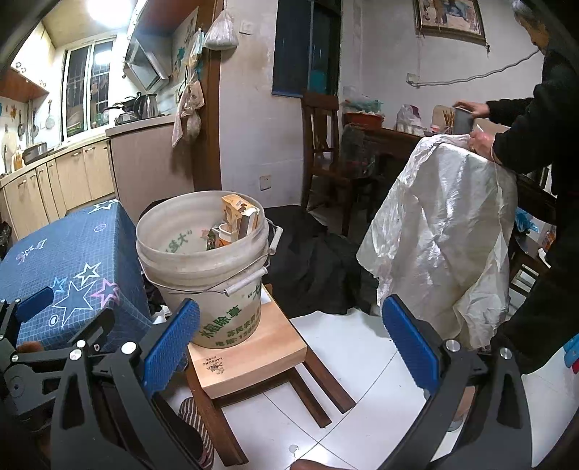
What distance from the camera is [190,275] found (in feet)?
0.917

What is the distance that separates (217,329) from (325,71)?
1.997m

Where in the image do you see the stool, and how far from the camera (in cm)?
[250,354], 41.9 cm

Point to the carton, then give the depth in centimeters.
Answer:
(237, 213), 35.7 centimeters

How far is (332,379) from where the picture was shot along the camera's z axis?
45.0 cm

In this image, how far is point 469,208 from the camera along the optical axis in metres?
0.420

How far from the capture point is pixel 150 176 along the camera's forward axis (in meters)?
1.071

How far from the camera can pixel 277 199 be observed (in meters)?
1.495

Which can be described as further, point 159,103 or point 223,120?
point 159,103

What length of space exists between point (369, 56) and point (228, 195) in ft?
6.239

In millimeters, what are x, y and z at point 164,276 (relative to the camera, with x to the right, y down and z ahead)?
(-182, 54, 278)

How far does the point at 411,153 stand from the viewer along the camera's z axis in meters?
0.518

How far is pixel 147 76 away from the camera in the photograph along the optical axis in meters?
1.359

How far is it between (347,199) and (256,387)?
1.095 meters

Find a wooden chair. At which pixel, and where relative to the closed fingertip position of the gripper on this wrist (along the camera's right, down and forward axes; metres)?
(322, 144), offset (0.219, -0.710, 1.352)

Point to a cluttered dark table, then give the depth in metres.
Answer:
(383, 133), 0.577 metres

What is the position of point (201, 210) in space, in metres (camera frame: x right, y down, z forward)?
(-0.206, -0.064, 0.475)

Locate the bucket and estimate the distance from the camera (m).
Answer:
(203,267), 0.281 m

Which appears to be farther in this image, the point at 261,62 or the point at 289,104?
the point at 289,104

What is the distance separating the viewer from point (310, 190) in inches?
61.21

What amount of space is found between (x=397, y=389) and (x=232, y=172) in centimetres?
128.1
